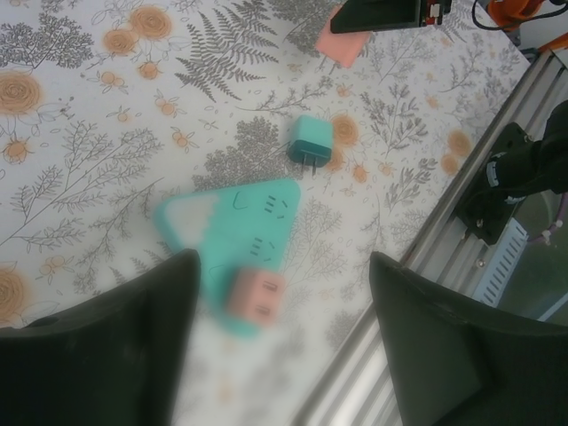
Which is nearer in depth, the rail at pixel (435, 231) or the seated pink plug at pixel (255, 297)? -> The seated pink plug
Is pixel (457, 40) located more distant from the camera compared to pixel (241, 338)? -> Yep
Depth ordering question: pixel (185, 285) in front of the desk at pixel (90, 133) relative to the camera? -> Yep
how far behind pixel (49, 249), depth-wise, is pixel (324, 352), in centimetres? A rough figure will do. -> 6 cm
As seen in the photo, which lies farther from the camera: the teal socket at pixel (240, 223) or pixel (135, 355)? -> The teal socket at pixel (240, 223)
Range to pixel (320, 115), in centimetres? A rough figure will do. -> 41 cm
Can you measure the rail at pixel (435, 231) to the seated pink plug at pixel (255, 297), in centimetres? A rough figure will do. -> 28 cm
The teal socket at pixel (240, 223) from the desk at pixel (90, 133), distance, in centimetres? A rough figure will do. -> 16 cm
